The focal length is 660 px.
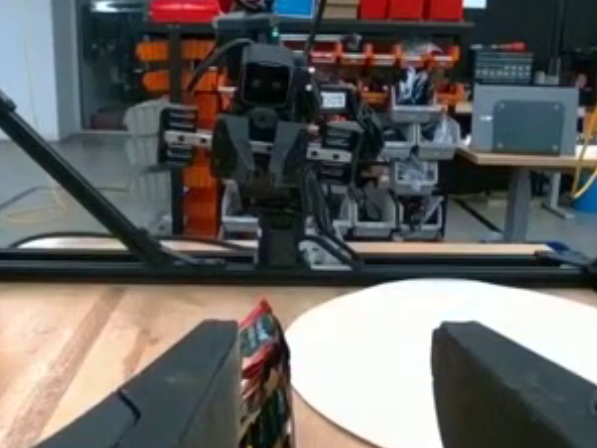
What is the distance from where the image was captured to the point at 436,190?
2.40 meters

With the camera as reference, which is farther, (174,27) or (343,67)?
(174,27)

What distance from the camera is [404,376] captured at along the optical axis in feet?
1.77

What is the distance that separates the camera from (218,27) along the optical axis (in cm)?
62.4

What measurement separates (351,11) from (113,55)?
3.38 metres

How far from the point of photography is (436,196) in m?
2.40

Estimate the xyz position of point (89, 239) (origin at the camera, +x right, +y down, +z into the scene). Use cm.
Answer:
(-27.8, 2.0, 85.4)

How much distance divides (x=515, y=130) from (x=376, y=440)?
6.902 feet

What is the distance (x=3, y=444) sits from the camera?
430 millimetres

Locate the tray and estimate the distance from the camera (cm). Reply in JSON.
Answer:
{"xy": [382, 366], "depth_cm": 55.6}

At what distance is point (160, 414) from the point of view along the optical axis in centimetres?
6.8

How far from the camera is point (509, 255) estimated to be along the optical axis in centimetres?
83.2

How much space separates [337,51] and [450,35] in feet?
1.30

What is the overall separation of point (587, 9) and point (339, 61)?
315.4 centimetres

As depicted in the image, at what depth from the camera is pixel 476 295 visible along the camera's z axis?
2.374 feet

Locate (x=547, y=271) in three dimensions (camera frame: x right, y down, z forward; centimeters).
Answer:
(28.9, 5.5, 76.8)

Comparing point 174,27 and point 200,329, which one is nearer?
point 200,329

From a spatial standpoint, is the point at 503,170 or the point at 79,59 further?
the point at 79,59
